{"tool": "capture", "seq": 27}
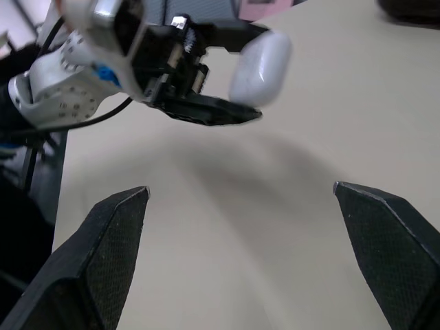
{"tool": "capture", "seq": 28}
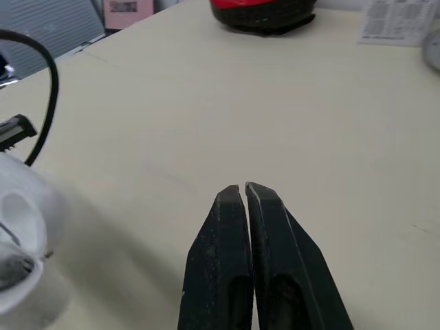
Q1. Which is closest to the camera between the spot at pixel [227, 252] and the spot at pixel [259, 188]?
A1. the spot at pixel [227, 252]

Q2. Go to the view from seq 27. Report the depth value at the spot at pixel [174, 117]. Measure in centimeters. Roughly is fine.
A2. 24 centimeters

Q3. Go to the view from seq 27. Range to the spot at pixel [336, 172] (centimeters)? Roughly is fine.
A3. 26 centimeters

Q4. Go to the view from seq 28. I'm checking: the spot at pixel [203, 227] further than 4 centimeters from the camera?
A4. yes

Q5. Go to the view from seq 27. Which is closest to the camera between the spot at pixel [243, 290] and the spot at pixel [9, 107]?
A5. the spot at pixel [243, 290]

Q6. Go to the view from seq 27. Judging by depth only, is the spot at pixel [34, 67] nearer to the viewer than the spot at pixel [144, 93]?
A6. no

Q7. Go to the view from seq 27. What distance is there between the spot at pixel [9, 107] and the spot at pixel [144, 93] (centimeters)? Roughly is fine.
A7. 15 centimeters

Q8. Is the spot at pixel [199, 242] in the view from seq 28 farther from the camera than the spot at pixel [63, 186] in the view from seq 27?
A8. no

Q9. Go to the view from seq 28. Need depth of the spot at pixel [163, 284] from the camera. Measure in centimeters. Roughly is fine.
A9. 21 centimeters

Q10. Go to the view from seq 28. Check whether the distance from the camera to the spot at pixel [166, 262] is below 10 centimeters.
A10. no

